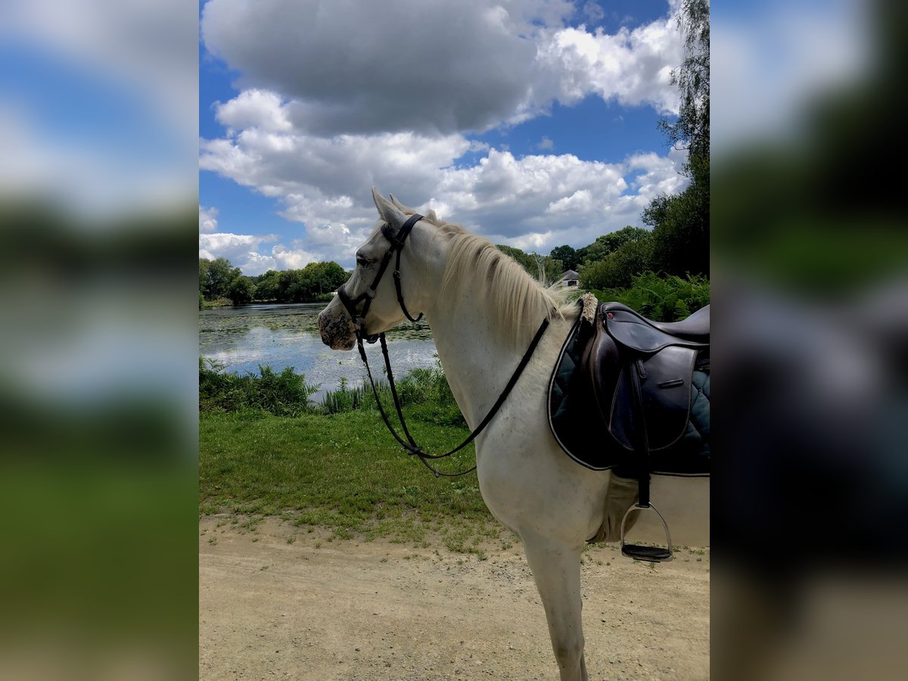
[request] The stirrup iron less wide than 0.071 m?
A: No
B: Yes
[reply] A
